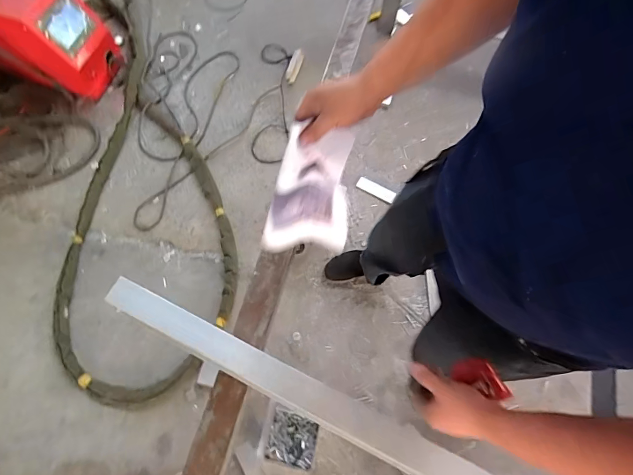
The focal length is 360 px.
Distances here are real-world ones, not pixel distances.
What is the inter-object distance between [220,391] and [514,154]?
0.749m

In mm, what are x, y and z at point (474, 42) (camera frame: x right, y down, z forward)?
(196, -242, 452)

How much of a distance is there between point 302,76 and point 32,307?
1458mm

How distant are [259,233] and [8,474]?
112.3 cm

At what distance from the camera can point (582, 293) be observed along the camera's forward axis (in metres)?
0.286

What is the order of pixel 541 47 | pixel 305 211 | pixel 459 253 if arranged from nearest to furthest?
pixel 541 47
pixel 459 253
pixel 305 211

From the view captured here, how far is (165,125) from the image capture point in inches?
61.82

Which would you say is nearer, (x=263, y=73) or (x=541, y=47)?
(x=541, y=47)

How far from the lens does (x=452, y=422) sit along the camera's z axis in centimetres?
47.0

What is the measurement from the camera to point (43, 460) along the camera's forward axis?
111.7cm

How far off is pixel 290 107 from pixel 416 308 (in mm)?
1009

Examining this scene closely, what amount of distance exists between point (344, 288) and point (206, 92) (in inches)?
44.84

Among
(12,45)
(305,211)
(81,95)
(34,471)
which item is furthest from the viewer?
(81,95)

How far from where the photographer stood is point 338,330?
129.8cm

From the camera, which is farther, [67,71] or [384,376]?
[67,71]

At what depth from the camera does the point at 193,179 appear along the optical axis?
4.723 feet

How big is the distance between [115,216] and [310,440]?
1106 mm

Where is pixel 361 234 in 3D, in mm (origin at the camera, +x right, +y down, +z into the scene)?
(177, -10, 1426)

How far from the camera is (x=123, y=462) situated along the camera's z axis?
1129 millimetres

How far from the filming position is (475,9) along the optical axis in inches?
16.85

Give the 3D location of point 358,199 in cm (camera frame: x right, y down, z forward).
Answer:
(17.1, -15.7, 148.6)

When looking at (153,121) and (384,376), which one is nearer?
(384,376)

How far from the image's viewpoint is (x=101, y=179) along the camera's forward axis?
1.464 m
